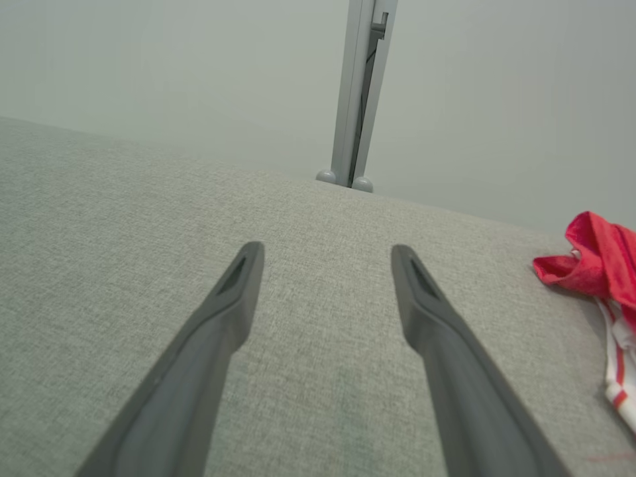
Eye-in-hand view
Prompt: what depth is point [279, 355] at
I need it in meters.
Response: 0.149 m

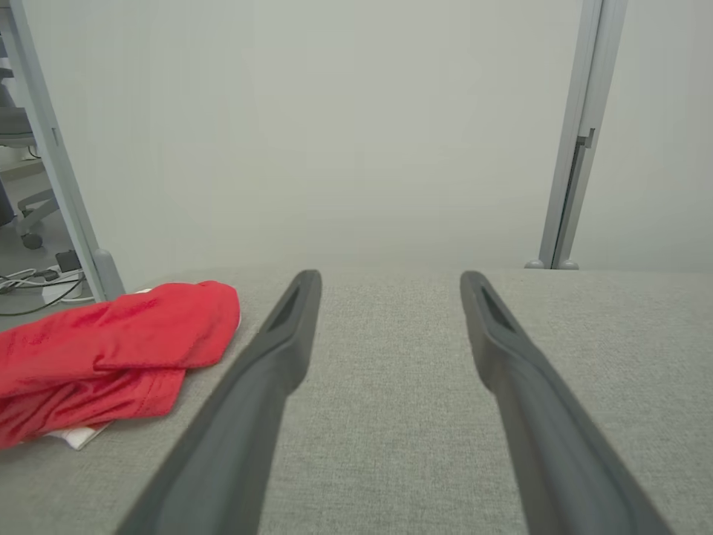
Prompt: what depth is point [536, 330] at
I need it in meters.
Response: 0.312 m

